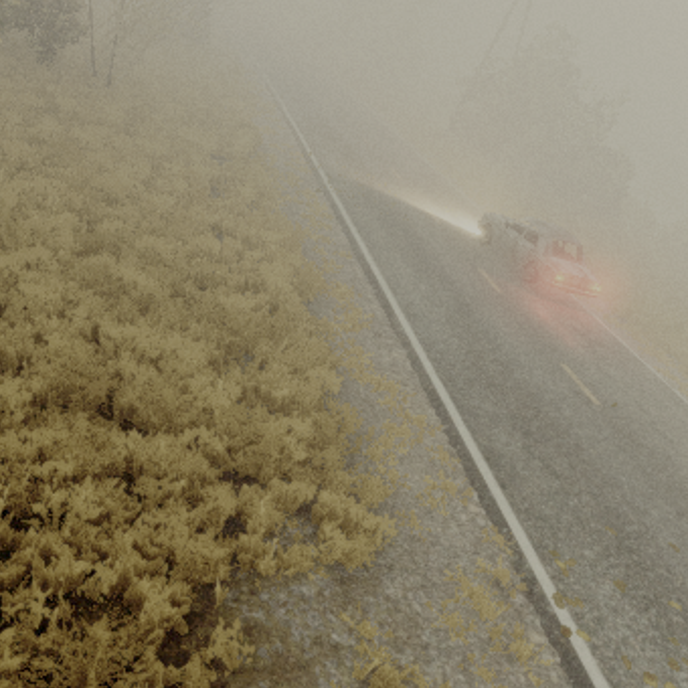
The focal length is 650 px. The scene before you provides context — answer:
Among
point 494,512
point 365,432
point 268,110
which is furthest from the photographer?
point 268,110

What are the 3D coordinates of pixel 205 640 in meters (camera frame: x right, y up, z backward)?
(-1.23, -2.63, -5.37)

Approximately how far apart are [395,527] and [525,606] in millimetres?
1657

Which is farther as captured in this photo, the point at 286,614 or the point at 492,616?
the point at 492,616

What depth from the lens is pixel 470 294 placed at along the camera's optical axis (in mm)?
16157

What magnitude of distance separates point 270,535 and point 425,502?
2458 mm

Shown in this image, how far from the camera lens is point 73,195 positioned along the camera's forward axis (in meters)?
11.7

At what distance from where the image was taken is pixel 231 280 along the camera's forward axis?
11.6 metres

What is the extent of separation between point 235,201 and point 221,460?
366 inches

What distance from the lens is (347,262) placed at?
15.6 metres

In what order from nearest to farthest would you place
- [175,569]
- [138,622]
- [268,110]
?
1. [138,622]
2. [175,569]
3. [268,110]

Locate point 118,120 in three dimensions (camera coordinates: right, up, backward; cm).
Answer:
(-616, 595, -1773)

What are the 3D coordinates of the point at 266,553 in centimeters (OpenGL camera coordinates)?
(-79, -210, -623)

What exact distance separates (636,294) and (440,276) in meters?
10.6

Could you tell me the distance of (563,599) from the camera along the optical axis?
24.4 feet

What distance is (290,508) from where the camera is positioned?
7.06 metres

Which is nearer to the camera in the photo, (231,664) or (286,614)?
(231,664)

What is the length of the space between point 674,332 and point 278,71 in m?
30.6

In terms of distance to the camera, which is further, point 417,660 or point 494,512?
point 494,512

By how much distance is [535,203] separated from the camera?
33.5 meters
